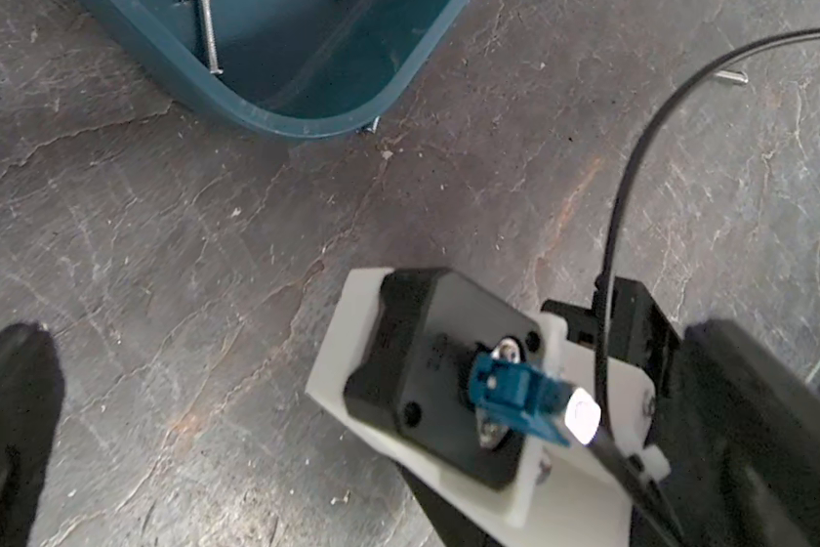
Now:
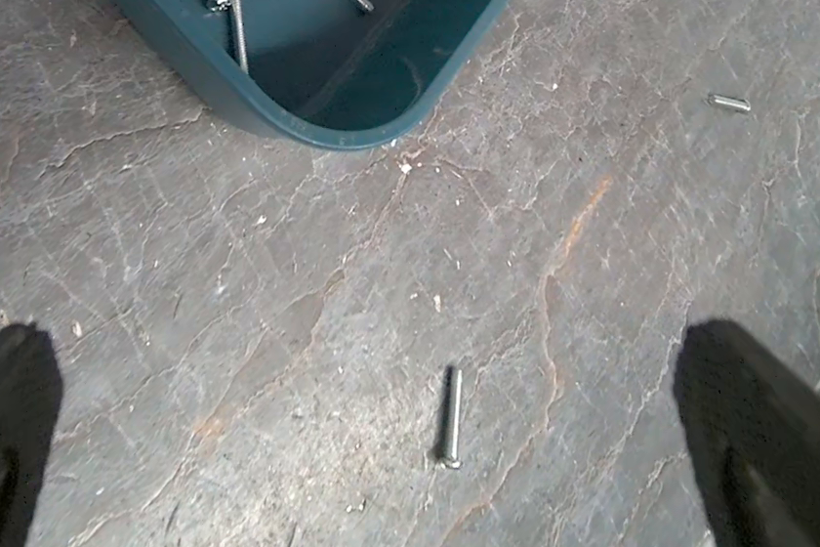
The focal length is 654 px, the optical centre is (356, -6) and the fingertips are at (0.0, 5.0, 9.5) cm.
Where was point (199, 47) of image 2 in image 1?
[154, 41]
